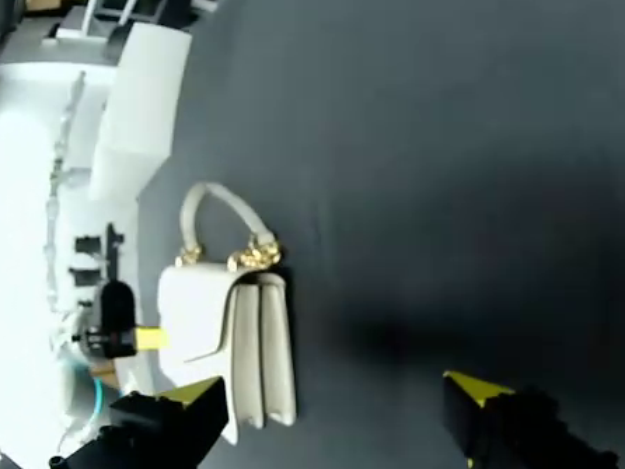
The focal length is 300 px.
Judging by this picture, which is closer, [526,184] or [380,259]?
[526,184]

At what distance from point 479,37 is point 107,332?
0.490 meters

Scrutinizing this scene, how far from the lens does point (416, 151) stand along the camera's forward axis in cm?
15.2

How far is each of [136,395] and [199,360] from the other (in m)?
0.157

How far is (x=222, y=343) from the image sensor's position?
18.6 cm

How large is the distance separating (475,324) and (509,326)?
17 millimetres

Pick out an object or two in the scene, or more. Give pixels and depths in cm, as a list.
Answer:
- handbag [226,328]: 18.5 cm

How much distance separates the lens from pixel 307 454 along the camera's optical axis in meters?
0.199

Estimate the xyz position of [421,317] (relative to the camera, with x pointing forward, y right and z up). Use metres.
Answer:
(0.144, 0.057, -0.043)

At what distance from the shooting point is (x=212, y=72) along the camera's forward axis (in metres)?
0.383

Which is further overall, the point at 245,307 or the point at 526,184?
the point at 245,307

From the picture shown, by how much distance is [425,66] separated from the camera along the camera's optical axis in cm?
14.8

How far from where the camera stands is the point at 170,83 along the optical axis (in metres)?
0.487

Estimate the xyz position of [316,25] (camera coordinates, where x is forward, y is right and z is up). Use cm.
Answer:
(22.1, -0.1, 19.1)

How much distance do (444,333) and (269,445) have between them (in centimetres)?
22.0

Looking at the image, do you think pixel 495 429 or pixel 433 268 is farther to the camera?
pixel 433 268

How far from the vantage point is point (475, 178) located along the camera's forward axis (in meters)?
0.127

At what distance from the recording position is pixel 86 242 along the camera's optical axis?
1581 mm
